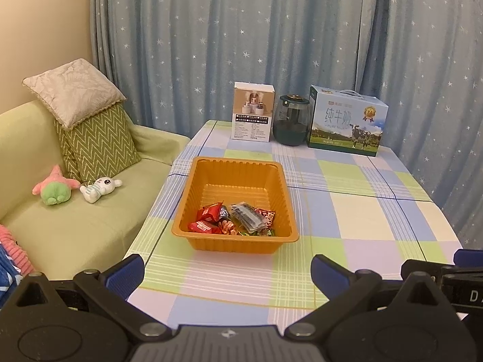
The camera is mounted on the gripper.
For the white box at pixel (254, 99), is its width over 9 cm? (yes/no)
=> Yes.
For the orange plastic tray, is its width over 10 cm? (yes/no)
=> Yes.
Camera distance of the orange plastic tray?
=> 64 cm.
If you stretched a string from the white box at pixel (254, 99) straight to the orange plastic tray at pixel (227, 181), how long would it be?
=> That's roughly 33 cm.
